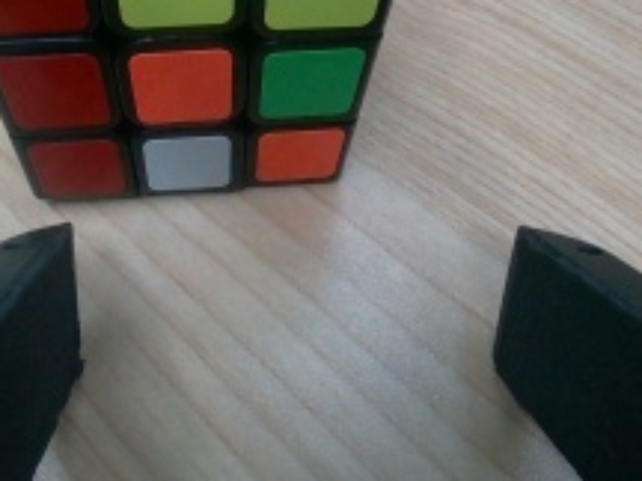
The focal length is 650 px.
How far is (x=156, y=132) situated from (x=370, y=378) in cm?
5.1

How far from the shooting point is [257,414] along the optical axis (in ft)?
0.33

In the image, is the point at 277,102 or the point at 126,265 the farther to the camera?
the point at 126,265

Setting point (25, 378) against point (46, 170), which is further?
point (46, 170)

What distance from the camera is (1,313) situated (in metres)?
0.06

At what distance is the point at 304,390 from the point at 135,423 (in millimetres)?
27

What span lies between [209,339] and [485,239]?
5.2cm

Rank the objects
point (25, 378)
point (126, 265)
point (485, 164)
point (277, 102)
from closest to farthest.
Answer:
point (25, 378) < point (277, 102) < point (126, 265) < point (485, 164)

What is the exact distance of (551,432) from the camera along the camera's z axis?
87 millimetres

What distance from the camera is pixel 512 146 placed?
0.13 m

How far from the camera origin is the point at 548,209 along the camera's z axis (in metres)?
0.12

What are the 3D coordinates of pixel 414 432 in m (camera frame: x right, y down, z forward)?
(0.014, 0.029, 0.101)

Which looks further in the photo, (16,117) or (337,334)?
(337,334)

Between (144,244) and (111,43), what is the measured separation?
45 mm

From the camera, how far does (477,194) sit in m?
0.12

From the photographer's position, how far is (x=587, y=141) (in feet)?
0.44

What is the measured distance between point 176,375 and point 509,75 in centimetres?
9.2

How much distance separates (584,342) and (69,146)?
7.1cm

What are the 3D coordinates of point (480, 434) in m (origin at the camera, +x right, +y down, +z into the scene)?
(0.024, 0.030, 0.103)

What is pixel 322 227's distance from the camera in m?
0.12

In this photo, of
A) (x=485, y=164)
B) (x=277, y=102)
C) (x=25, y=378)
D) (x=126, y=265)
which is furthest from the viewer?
(x=485, y=164)

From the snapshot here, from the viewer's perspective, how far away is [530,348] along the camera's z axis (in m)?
0.09

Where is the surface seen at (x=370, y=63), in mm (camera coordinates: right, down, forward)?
(6, -23, 85)
